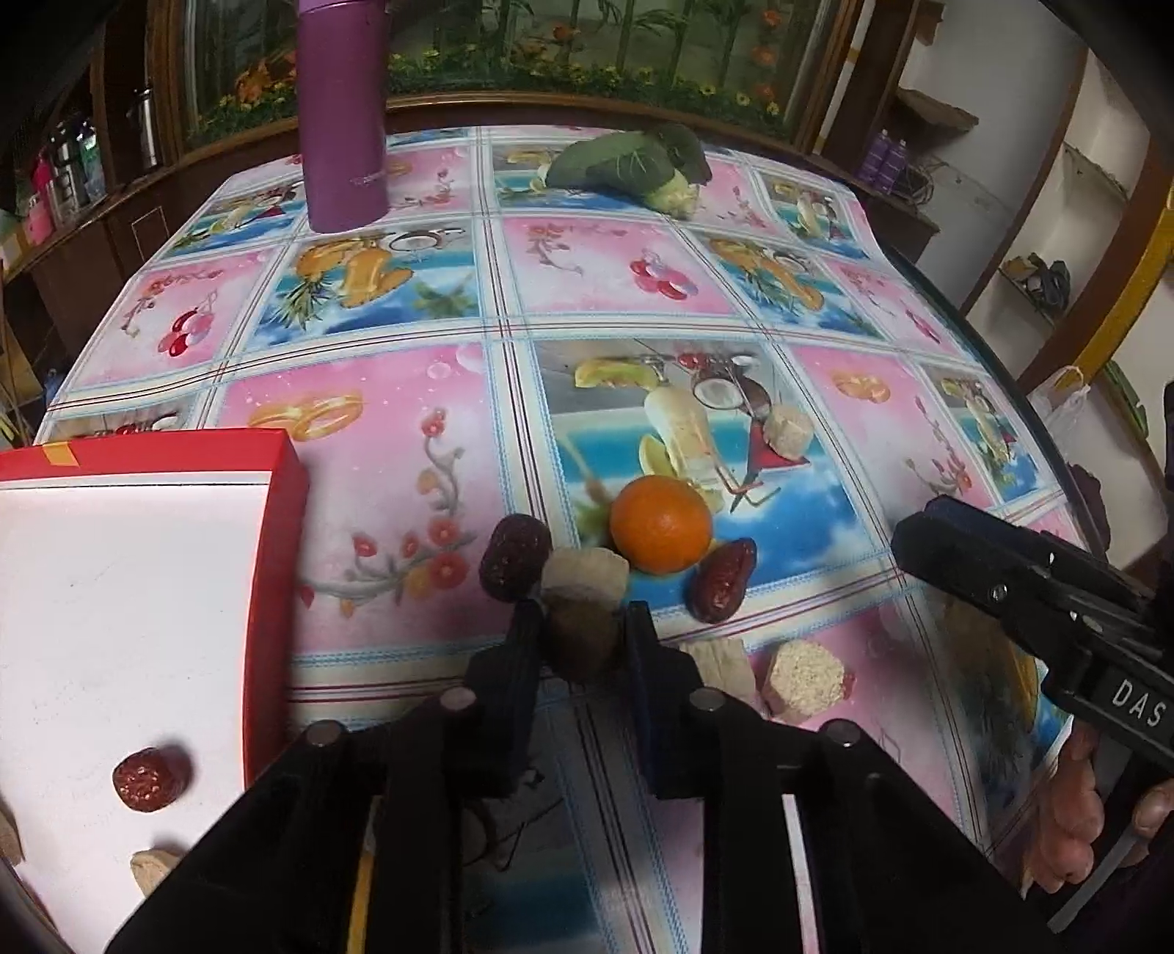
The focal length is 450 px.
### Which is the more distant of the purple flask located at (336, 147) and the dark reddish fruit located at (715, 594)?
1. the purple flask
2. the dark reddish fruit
1.

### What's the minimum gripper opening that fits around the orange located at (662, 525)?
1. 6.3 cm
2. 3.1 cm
2.

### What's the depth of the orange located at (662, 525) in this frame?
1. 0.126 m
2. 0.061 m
1.

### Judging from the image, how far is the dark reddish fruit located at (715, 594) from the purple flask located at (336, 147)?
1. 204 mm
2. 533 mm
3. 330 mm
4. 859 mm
3.

